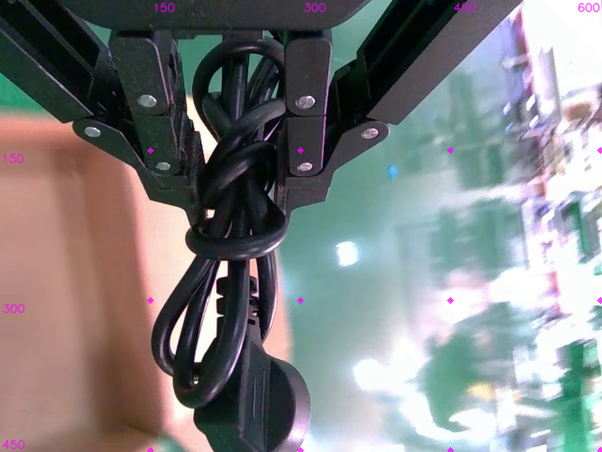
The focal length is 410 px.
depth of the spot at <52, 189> 30.1 centimeters
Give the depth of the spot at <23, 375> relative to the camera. 27.4 centimeters
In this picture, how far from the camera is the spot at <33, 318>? 28.3 centimeters
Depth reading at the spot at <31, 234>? 28.7 centimeters
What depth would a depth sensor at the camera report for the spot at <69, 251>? 30.8 centimeters
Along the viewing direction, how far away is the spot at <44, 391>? 28.4 centimeters
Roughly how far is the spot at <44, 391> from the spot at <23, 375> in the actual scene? 2.1 centimeters
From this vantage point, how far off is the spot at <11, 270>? 27.4 centimeters
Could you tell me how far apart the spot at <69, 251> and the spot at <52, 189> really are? 5.0 centimeters
